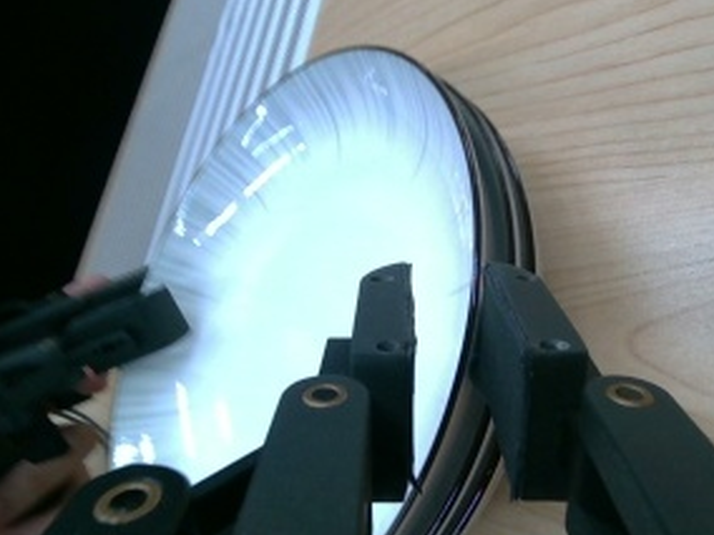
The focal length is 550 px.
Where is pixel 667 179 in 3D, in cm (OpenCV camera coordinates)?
(8.0, -2.3, 13.5)

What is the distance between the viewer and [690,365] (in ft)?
0.390

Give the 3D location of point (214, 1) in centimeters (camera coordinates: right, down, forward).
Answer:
(-12.1, -23.0, 48.5)

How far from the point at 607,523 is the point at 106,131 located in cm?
90.8

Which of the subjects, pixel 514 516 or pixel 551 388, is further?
pixel 514 516

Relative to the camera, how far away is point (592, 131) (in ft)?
0.516

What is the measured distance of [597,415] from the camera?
0.062 m

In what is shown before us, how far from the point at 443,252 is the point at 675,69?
0.081 metres

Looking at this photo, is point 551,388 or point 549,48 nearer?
point 551,388

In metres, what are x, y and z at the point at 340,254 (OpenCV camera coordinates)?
(-0.006, -0.005, 0.201)

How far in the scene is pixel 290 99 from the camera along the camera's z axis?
0.214 meters

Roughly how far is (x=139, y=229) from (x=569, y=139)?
14.72 inches

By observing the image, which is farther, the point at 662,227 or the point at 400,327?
the point at 662,227

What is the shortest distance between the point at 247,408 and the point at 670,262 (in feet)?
0.527

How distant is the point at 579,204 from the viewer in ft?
0.502

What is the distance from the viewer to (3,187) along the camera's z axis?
82.9 cm

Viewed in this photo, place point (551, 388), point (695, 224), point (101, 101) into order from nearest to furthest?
point (551, 388), point (695, 224), point (101, 101)

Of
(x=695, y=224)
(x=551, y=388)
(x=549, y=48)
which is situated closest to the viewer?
(x=551, y=388)

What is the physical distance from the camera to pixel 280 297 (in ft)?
0.731

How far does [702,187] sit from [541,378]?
91 millimetres

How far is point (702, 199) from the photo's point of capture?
0.127 meters

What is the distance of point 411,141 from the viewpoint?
17.0 cm
